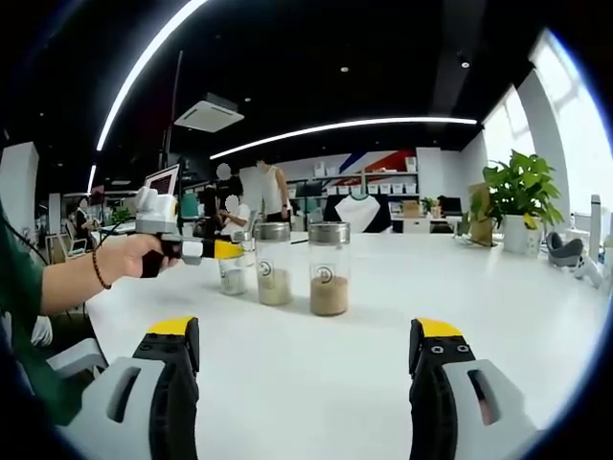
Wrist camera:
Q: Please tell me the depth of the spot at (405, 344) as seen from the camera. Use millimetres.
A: Roughly 170 millimetres
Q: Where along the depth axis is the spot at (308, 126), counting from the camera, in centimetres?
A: Roughly 363.7 centimetres
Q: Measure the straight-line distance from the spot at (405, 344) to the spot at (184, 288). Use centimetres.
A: Roughly 38.1 centimetres
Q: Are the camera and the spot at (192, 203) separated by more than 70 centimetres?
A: Yes
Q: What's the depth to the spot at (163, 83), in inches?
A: Roughly 63.0 inches
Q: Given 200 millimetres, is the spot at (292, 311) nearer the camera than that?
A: No
